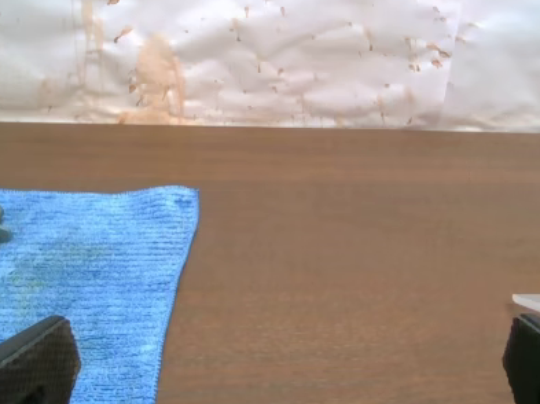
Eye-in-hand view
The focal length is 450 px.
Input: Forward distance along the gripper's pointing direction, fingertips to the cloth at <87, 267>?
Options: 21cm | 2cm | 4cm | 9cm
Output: 21cm
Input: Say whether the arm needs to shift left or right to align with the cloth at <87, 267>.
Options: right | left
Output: left
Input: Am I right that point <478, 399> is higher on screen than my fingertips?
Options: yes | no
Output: no
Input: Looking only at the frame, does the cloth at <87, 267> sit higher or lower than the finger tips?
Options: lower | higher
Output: higher
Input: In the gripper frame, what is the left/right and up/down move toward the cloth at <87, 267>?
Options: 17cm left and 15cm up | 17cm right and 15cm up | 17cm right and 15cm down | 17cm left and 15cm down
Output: 17cm left and 15cm down
